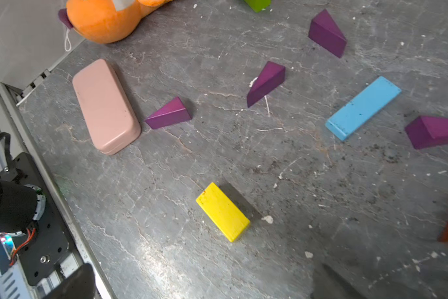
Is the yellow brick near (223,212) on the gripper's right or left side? right
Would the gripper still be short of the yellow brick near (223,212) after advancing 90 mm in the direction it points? yes
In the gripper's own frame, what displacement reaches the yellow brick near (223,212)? 15 mm right, 80 mm down, 125 mm forward
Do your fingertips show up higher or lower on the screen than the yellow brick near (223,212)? lower
